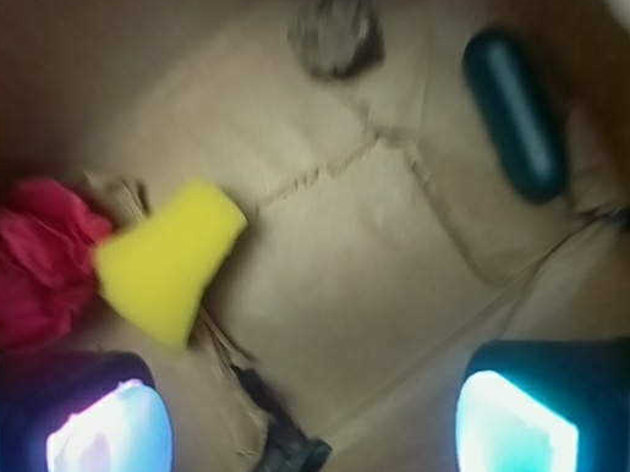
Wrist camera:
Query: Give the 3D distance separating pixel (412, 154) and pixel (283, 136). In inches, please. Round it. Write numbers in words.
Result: two inches
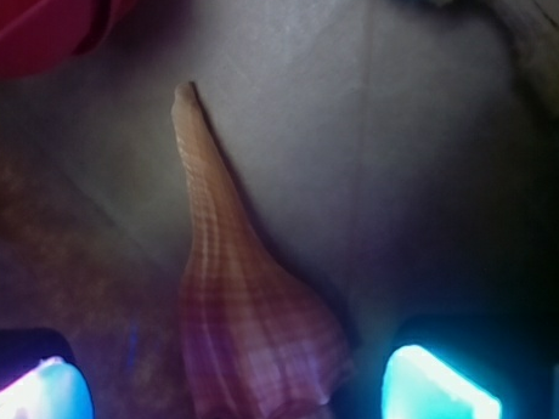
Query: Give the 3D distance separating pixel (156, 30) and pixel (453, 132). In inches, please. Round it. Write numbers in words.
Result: two inches
